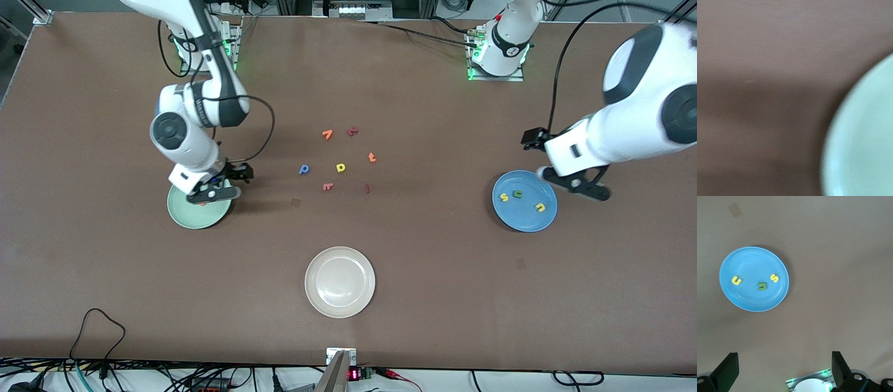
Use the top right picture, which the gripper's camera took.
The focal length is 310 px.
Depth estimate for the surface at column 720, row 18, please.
233 millimeters.
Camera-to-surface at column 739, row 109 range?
245 millimeters.
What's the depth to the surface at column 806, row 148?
252 millimeters.
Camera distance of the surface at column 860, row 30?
239 millimeters.
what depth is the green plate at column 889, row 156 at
249 millimeters.
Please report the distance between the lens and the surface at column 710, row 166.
252 millimeters.
